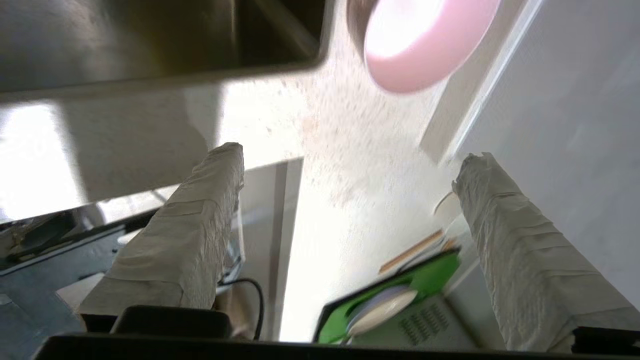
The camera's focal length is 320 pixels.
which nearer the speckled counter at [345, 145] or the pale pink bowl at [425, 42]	the pale pink bowl
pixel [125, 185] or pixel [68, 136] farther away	pixel [125, 185]
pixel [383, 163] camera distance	41.6 cm
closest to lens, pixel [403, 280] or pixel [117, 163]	pixel [117, 163]
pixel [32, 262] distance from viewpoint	31.4 cm
